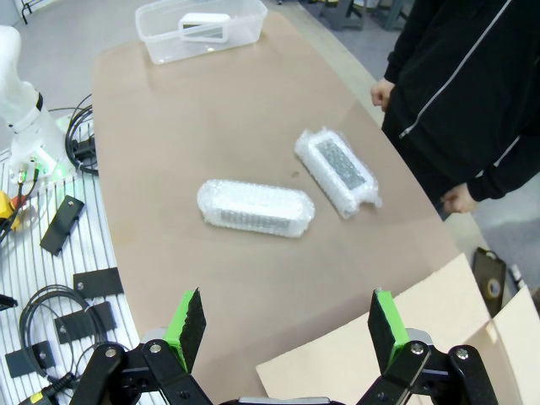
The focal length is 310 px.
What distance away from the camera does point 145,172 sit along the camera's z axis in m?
0.550

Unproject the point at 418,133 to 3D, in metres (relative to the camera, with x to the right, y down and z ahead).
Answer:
(0.355, -0.180, 0.658)

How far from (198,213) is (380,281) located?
0.334 meters

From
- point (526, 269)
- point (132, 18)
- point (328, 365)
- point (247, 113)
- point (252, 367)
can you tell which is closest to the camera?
point (328, 365)

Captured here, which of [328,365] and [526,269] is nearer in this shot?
[328,365]

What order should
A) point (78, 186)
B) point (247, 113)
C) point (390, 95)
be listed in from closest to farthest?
point (247, 113)
point (78, 186)
point (390, 95)

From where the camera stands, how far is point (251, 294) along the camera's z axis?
1.539 feet

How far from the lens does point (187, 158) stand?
57.0 cm

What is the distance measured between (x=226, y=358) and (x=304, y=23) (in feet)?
8.703

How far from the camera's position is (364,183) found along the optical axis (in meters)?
0.518

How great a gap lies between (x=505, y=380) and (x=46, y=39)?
147.37 inches

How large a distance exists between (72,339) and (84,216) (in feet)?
0.967

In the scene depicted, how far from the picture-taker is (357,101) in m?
0.677

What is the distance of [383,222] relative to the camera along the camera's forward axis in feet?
1.786

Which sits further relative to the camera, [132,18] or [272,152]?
[132,18]

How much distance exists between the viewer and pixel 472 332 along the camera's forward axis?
0.355 meters

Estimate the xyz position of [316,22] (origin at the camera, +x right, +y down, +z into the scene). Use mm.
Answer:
(414, -1653, 2349)

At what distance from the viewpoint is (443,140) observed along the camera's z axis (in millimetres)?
603

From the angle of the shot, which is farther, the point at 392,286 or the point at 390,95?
the point at 390,95

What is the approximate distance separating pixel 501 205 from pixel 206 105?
1.952 m

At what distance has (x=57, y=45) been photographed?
2062mm

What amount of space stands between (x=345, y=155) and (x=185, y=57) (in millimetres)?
484

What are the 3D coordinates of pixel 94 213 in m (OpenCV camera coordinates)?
(-0.421, 0.011, 0.656)
